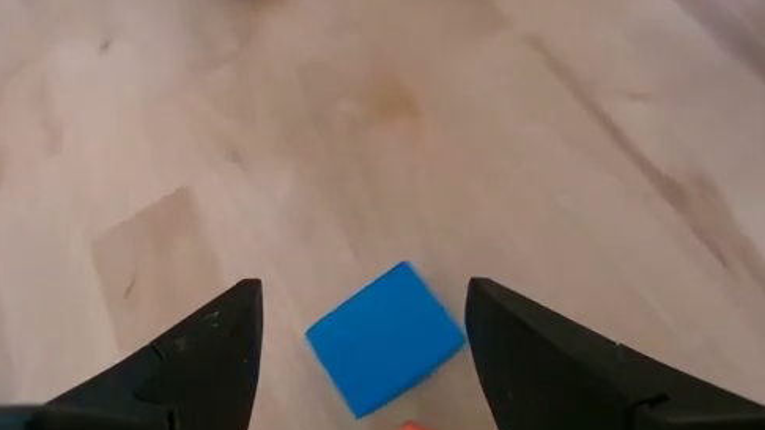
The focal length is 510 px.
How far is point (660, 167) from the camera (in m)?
0.157
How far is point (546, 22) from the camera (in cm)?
18.3
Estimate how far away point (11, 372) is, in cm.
19.6
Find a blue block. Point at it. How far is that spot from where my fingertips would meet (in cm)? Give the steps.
Where the fingertips would meet: pixel (363, 311), depth ~ 11.0 cm
Blue block: pixel (386, 337), depth ~ 14.1 cm
Forward = object depth - fingertip depth = 14.1 - 11.0 = 3.1 cm
Right of the fingertips ~ 0.9 cm
Down from the fingertips ~ 1.3 cm
Straight-line distance = sqrt(forward**2 + right**2 + down**2) = sqrt(3.1**2 + 0.9**2 + 1.3**2) = 3.5 cm
